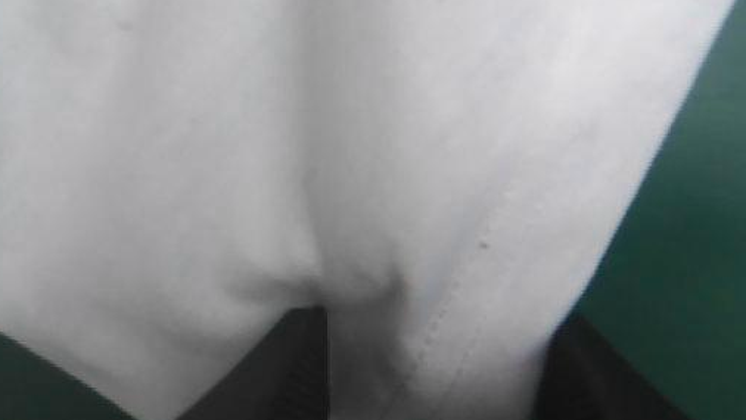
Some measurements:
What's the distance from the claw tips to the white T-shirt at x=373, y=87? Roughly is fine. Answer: 5 centimetres
